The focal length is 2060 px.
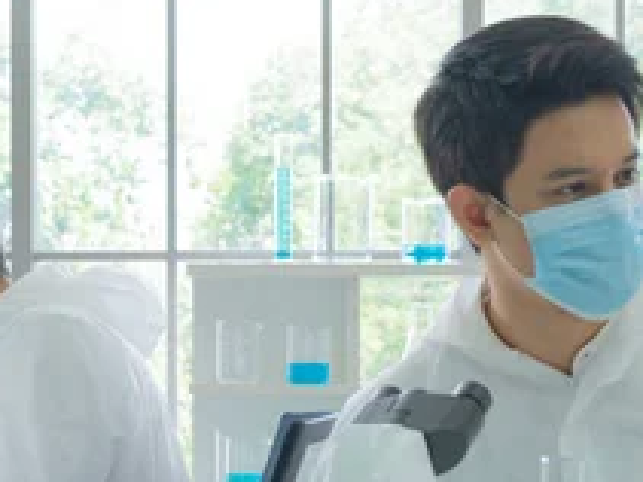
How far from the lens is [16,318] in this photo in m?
3.10

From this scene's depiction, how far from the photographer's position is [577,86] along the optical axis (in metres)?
2.55

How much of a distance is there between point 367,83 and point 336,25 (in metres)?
0.17

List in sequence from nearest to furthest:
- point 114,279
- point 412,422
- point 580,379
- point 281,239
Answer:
point 412,422 → point 580,379 → point 114,279 → point 281,239

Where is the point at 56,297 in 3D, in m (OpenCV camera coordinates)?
(-0.41, 0.09, 3.21)

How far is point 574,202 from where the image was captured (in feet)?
8.46

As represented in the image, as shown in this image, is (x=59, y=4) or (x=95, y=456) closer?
(x=95, y=456)

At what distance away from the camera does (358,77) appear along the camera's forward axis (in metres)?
5.52

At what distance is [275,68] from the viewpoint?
551cm

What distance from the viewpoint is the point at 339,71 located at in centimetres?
551

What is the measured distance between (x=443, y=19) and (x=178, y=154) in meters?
0.79

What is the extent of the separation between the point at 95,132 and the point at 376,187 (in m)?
0.76

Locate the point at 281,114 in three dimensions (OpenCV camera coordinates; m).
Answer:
(-0.11, -0.34, 5.50)

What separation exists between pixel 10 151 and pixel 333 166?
0.86 meters

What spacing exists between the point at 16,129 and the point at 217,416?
0.95 meters

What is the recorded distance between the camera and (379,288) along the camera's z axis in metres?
5.36

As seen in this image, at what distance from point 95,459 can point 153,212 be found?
2.50m

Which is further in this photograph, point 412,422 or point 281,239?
point 281,239

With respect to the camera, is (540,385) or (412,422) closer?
(412,422)

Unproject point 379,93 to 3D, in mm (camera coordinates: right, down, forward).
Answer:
(152, -392, 5521)

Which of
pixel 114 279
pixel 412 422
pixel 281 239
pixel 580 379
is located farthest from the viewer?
pixel 281 239

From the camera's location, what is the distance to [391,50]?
552cm

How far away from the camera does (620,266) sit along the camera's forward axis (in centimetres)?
255
